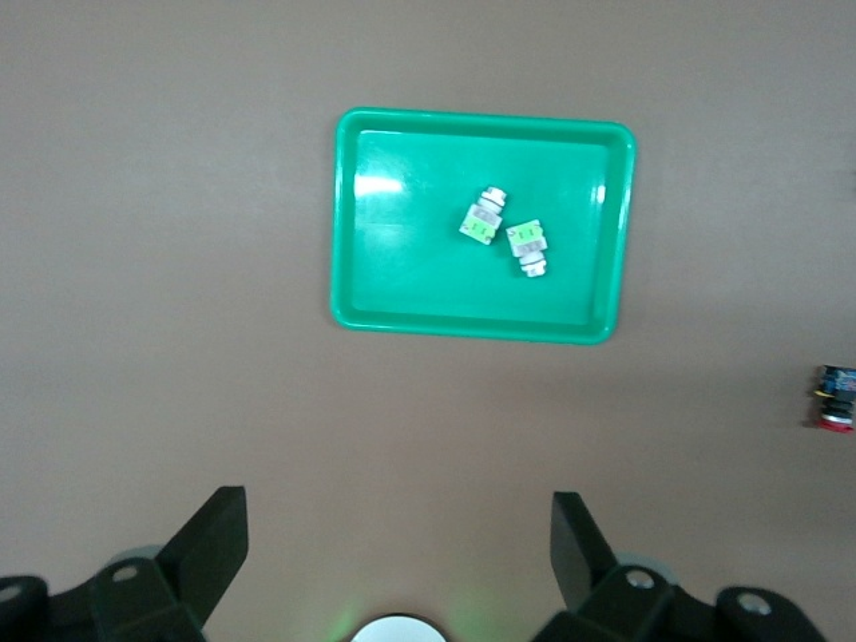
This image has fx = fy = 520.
Test: the green tray width greater than 50 cm? True or false? false
Depth to the green tray, please. Report lengths in cm. 60.8
